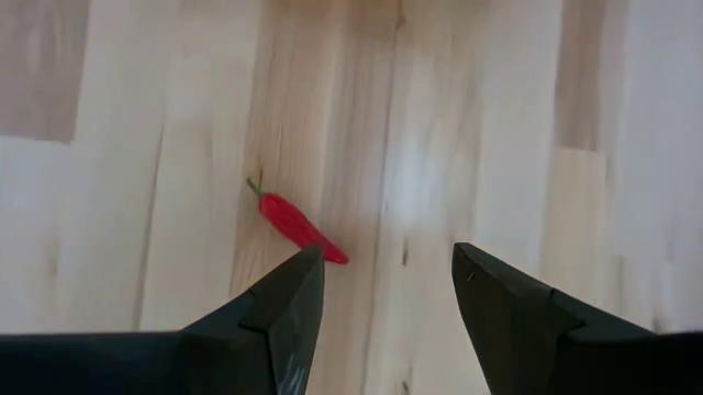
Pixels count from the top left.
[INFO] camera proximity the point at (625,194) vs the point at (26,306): the point at (26,306)
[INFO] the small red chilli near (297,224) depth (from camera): 192 mm
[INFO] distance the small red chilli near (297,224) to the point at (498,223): 116 mm
